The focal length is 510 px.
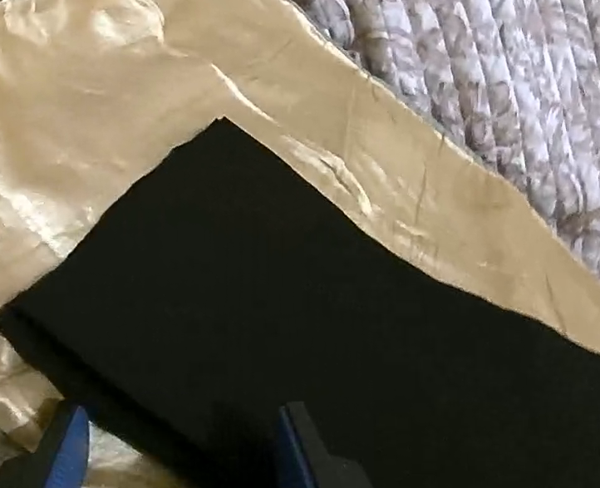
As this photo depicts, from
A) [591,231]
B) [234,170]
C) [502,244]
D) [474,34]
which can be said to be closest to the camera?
[234,170]

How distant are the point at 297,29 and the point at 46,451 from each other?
0.426 metres

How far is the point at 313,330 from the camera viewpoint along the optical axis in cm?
17.6

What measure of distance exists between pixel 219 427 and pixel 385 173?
0.830 feet

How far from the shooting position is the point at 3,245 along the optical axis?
0.122m

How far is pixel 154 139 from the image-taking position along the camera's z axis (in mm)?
200

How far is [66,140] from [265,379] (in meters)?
0.109

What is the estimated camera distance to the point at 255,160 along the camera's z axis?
23.0 cm

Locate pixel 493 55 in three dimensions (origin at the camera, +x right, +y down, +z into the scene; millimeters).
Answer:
(218, -202, 503)

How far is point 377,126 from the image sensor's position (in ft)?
1.279

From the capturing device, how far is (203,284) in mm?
158

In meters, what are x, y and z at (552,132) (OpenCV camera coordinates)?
(0.294, -0.127, 0.525)

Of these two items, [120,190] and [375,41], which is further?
[375,41]

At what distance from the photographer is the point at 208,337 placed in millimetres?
145

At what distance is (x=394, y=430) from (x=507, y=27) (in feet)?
1.599

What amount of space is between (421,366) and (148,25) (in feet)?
0.741

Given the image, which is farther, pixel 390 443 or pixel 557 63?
pixel 557 63

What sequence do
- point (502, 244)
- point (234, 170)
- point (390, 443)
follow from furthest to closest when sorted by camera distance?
point (502, 244) → point (234, 170) → point (390, 443)

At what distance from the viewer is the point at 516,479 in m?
0.188

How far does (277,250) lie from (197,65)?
13.7 cm

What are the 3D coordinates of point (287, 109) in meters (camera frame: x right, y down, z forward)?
(-0.005, -0.083, 0.311)

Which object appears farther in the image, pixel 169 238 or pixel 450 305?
pixel 450 305

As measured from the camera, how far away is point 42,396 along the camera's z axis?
0.104 metres
